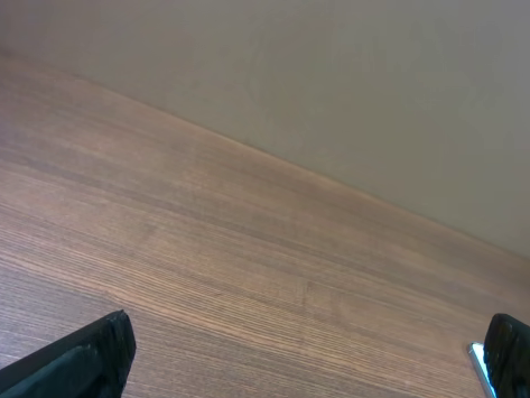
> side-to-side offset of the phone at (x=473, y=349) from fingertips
right by 6.9 inches
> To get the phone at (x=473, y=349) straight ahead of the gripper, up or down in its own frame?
down
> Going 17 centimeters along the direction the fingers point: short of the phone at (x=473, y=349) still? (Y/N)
Y
